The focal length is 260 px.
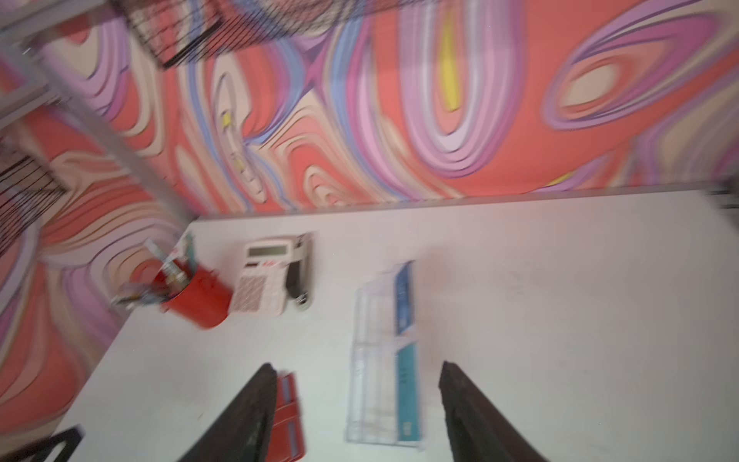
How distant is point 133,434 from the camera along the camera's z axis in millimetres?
422

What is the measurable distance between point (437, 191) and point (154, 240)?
770 millimetres

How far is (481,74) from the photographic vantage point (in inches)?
16.02

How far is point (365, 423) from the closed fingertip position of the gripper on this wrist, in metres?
0.332

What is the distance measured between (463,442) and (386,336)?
36.2 cm

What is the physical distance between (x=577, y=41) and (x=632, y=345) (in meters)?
0.392

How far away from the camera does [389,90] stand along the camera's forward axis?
449mm

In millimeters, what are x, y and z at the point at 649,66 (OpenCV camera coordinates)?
(411, -214, 362)

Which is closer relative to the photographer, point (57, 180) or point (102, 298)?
point (57, 180)

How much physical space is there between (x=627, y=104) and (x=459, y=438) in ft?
1.811

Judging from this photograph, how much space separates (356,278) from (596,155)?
47.7cm

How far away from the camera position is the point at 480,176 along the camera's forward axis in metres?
0.528

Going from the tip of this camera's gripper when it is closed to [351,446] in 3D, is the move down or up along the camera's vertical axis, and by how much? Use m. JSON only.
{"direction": "down", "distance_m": 0.219}

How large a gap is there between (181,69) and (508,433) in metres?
0.639

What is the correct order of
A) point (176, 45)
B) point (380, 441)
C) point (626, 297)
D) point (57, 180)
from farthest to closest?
point (57, 180)
point (176, 45)
point (626, 297)
point (380, 441)

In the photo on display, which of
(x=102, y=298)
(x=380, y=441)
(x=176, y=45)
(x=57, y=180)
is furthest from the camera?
(x=102, y=298)

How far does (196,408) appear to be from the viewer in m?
0.425

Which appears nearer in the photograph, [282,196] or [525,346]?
[525,346]

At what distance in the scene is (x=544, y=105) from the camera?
420mm

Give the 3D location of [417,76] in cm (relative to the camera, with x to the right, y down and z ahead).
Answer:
(10.0, -23.7, 42.7)

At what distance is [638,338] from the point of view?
0.346 metres

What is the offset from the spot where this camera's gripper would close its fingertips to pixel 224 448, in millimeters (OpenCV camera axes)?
(-32, -3, -35)

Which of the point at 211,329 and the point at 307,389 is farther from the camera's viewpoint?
the point at 211,329

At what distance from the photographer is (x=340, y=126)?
50.7 centimetres

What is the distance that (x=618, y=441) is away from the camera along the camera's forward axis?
293 mm

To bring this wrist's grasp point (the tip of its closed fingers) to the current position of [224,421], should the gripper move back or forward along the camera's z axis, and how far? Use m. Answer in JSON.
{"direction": "back", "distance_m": 0.028}

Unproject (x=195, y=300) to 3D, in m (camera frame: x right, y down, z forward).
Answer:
(-0.292, 0.117, 0.469)
